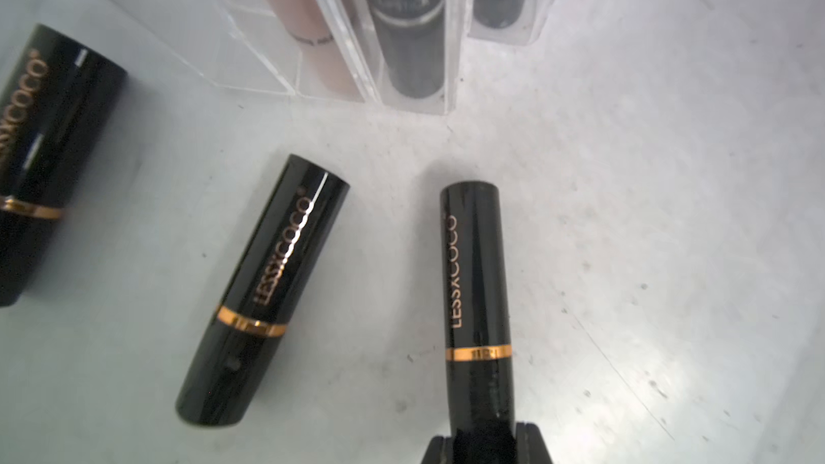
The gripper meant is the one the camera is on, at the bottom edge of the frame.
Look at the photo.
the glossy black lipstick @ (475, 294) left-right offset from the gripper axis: right by 0.003m
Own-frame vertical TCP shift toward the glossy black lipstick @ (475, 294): up
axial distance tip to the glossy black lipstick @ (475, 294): 0.019m
